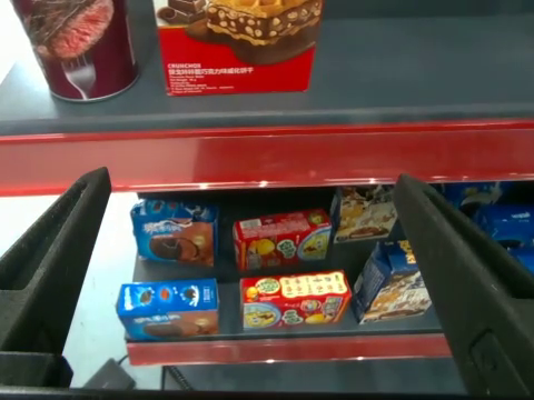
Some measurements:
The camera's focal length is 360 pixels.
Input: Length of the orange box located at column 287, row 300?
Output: 14.8 cm
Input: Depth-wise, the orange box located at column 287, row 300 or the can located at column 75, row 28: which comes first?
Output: the can
